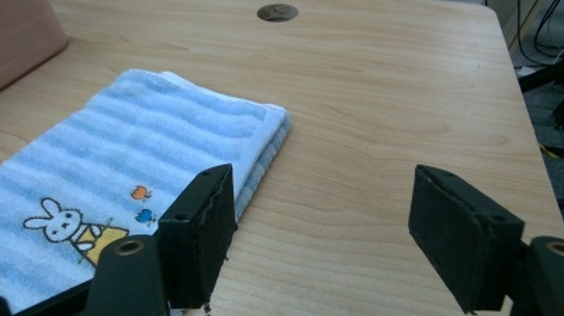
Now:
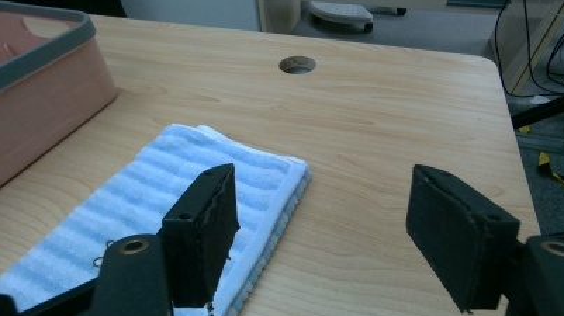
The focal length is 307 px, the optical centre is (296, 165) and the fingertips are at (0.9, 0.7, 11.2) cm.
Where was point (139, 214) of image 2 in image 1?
[85, 167]
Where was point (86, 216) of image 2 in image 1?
[16, 171]
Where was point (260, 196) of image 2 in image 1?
[231, 146]
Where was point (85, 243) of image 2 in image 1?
[12, 201]
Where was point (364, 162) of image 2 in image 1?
[353, 111]
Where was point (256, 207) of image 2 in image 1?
[227, 157]
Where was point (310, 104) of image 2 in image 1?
[291, 52]
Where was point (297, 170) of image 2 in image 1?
[275, 117]
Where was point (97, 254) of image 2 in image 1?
[29, 215]
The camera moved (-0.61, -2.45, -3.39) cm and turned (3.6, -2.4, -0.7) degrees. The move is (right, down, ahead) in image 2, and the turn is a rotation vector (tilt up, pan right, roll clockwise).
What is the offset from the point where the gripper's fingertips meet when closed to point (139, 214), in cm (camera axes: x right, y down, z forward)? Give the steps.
In image 1: (85, 167)
Lens distortion: small
Without the rotation = (85, 167) rotated by (-3.6, 2.4, 0.7) degrees = (103, 184)
Parallax in x = 103 − 139 = -36 px
Pixels from centre = 103 − 296 = -193 px
Depth = (focal length × move right − pixels from centre × move ahead) / parallax = (307 × (-0.61) − (-193) × (-3.39)) / (-36) = (-187.27 − 654.27) / (-36) = -841.54 / (-36) = 23.4 cm
Right of the camera = (x − centre x) × depth / focal length = (139 − 296) × 23.4 / 307 = -12.0 cm
Down from the camera = (y − centre y) × depth / focal length = (214 − 165) × 23.4 / 307 = 3.7 cm
From the fingertips = (right, down, depth) − fingertips = (-12.0, 3.7, 23.4) − (0.9, 0.7, 11.2) = (-12.9, 3.0, 12.2) cm
If I closed now, would that point be between the fingertips? no
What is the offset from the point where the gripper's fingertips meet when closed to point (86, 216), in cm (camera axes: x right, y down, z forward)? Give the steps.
In image 1: (16, 171)
Lens distortion: small
Without the rotation = (16, 171) rotated by (-3.6, 2.4, 0.7) degrees = (38, 187)
Parallax in x = 38 − 86 = -48 px
Pixels from centre = 38 − 296 = -258 px
Depth = (focal length × move right − pixels from centre × move ahead) / parallax = (307 × (-0.61) − (-258) × (-3.39)) / (-48) = (-187.27 − 874.62) / (-48) = -1061.89 / (-48) = 22.1 cm
Right of the camera ≈ -15.3 cm
Down from the camera ≈ 3.8 cm
From the fingertips = (right, down, depth) − fingertips = (-15.3, 3.8, 22.1) − (0.9, 0.7, 11.2) = (-16.2, 3.1, 10.9) cm
If I closed now, would that point be between the fingertips? no
